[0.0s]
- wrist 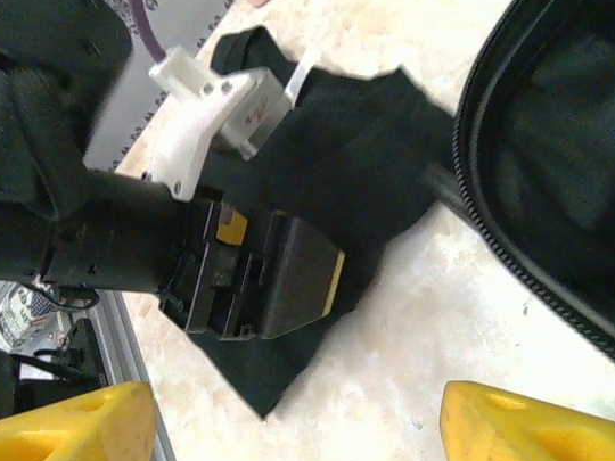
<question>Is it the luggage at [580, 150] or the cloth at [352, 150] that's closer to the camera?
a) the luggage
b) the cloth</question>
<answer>a) the luggage</answer>
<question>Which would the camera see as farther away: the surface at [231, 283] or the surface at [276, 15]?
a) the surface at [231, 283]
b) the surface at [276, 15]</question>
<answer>b) the surface at [276, 15]</answer>
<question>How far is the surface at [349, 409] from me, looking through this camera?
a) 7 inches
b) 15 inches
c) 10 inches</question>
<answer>c) 10 inches</answer>
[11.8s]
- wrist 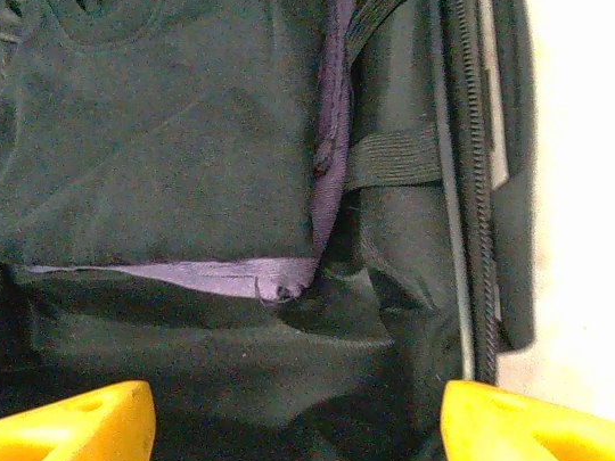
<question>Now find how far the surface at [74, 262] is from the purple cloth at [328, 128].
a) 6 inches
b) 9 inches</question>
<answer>a) 6 inches</answer>
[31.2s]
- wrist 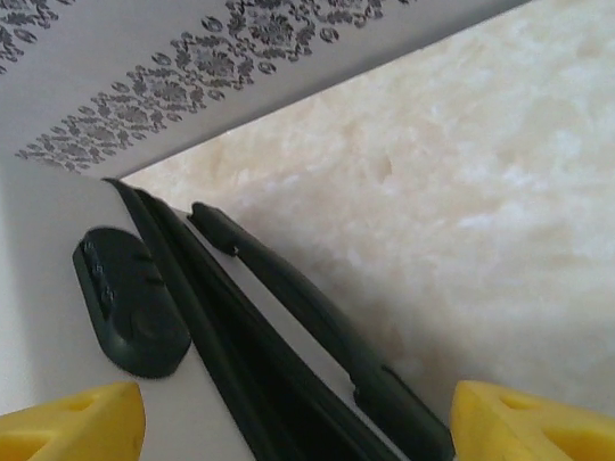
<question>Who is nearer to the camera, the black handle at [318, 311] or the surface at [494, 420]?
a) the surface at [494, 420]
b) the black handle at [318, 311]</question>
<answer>a) the surface at [494, 420]</answer>
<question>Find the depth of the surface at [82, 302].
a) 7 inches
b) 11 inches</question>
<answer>a) 7 inches</answer>
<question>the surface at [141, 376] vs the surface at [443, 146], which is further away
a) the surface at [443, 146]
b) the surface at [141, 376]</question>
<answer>a) the surface at [443, 146]</answer>
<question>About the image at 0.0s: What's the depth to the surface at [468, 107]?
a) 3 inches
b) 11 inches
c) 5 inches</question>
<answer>c) 5 inches</answer>
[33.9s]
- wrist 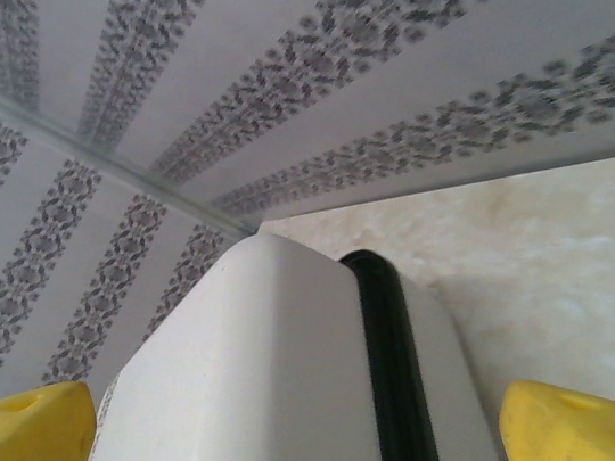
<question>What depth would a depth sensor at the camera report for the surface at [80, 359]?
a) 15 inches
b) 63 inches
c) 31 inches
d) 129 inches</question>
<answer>c) 31 inches</answer>
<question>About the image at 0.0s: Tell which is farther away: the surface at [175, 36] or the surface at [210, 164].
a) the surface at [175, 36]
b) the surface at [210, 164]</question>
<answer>a) the surface at [175, 36]</answer>
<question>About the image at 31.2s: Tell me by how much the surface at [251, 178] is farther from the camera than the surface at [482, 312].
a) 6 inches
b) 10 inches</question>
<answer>a) 6 inches</answer>
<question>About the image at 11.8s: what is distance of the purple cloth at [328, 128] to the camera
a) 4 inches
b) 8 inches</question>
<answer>b) 8 inches</answer>
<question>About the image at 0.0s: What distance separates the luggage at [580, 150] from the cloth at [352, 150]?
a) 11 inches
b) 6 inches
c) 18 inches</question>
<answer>b) 6 inches</answer>
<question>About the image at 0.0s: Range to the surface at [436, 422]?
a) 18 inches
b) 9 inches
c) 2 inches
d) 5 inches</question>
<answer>b) 9 inches</answer>
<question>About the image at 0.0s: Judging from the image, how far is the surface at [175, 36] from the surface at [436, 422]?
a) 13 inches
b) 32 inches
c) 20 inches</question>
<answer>c) 20 inches</answer>
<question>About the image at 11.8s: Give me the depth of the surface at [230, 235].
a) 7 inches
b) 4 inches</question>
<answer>a) 7 inches</answer>
